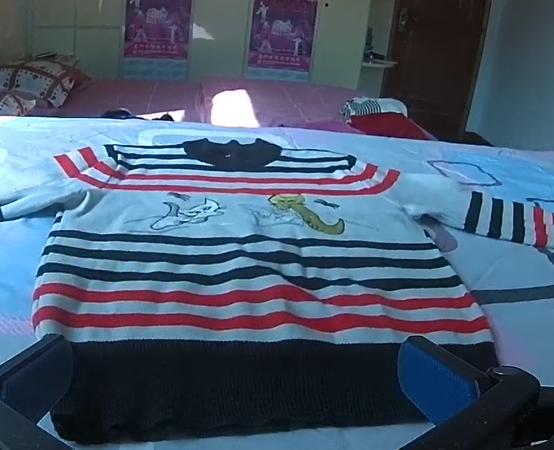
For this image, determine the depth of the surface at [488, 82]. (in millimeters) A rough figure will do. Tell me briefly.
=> 3721 millimetres from the camera.
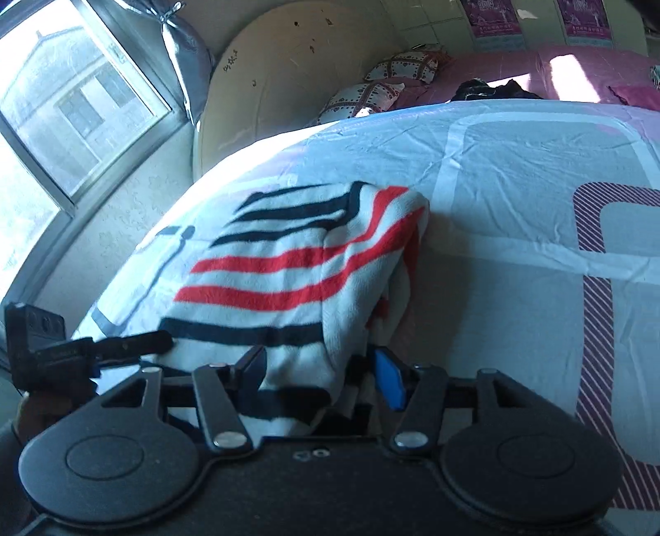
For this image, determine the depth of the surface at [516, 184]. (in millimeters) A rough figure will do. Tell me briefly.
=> 227 millimetres from the camera.
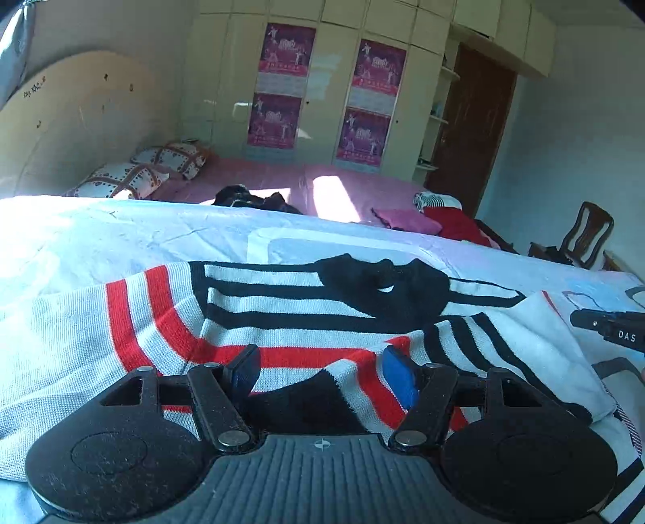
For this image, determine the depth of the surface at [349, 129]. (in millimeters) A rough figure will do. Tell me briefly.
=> 2272 millimetres from the camera.
